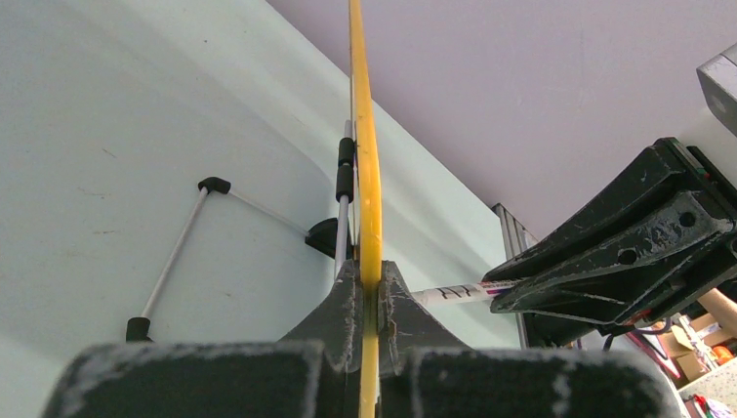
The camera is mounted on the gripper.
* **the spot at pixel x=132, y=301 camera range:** 24.0 cm
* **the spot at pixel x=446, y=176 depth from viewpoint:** 75.7 cm
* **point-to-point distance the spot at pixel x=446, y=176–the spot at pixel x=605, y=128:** 28.9 cm
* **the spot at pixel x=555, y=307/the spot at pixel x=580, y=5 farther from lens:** the spot at pixel x=580, y=5
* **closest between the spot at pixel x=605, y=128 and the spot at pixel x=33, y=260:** the spot at pixel x=33, y=260
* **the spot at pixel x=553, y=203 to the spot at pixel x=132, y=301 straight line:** 76.8 cm
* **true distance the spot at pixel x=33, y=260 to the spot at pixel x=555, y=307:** 29.5 cm
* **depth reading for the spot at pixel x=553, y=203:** 81.9 cm
